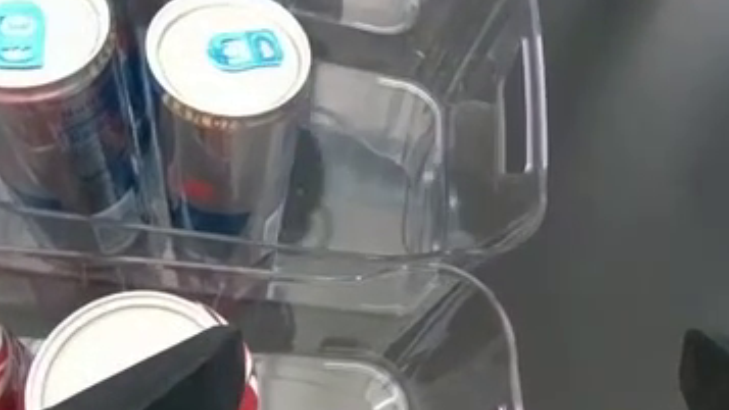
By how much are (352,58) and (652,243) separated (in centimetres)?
21.2

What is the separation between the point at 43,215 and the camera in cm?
25.7

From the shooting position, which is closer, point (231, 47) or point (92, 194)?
point (231, 47)

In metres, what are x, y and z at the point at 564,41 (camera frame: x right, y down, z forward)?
(0.136, -0.110, 0.446)

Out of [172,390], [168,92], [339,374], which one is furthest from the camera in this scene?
[339,374]

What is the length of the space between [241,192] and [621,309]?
229mm

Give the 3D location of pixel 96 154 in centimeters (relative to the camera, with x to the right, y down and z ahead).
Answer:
(-9.4, -1.8, 24.2)

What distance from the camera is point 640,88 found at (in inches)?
17.36

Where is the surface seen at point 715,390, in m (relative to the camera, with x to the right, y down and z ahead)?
(0.052, 0.028, 0.093)

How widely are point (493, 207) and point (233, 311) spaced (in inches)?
5.18

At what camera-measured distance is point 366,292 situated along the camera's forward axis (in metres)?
0.333

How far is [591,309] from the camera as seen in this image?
35.8 cm

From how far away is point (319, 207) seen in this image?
355 millimetres

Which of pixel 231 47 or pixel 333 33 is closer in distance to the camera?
pixel 231 47

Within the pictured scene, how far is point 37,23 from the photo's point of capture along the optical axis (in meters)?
0.209

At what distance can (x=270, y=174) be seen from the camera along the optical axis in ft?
0.811

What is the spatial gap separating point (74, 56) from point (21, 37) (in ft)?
0.052

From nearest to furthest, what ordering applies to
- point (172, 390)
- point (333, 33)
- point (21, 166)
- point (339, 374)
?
point (172, 390)
point (21, 166)
point (339, 374)
point (333, 33)

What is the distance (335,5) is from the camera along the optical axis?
1.373 feet

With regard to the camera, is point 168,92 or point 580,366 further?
point 580,366

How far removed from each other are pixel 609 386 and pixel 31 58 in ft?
0.982

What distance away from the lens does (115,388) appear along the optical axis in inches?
3.12

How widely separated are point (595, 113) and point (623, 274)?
0.368 feet
